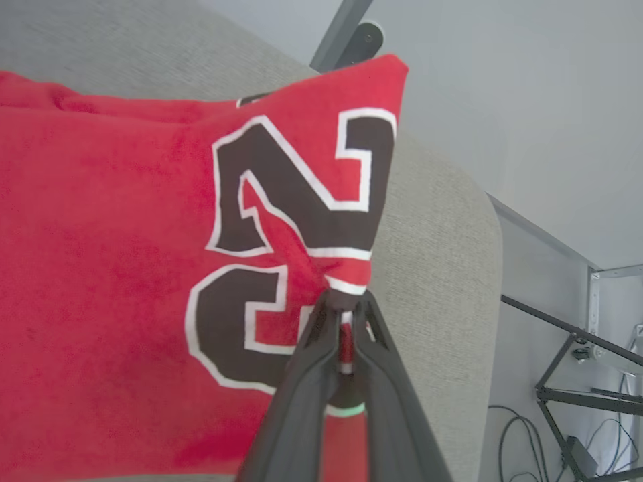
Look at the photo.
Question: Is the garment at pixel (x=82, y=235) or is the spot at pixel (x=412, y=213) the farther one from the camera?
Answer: spot at pixel (x=412, y=213)

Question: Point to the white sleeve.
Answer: Can't see any white sleeve

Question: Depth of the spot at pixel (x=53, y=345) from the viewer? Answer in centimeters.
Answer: 15.3

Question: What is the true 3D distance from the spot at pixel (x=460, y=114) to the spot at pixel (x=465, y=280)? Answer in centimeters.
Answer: 41.4

